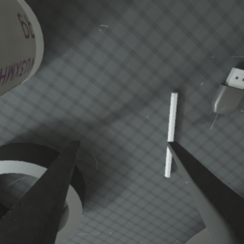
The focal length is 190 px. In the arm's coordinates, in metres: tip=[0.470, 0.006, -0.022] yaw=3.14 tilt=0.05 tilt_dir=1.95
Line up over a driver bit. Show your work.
Driver bit: pixel (171, 131)
Spot straight below the gripper: (122, 135)
Offset right in the image ≈ 0.038 m
Offset up in the image ≈ 0.006 m
Image right, in the arm's axes = (cos(yaw), sin(yaw)) = (cos(3.14), sin(3.14)) = (-1.000, 0.002)
Image up, in the arm's axes = (-sin(yaw), cos(yaw)) = (-0.002, -1.000)
Move = offset right · image right + offset up · image up = 0.038 · (-1.000, 0.002) + 0.006 · (-0.002, -1.000) = (-0.038, -0.006) m
New position = tip + move = (0.470, 0.006) + (-0.038, -0.006) = (0.432, 0.000) m
Length of the move = √((-0.038)² + (-0.006)²) = 0.038 m
Lined up before moving (within 0.02 m)? 0.038 ≥ 0.02, so no
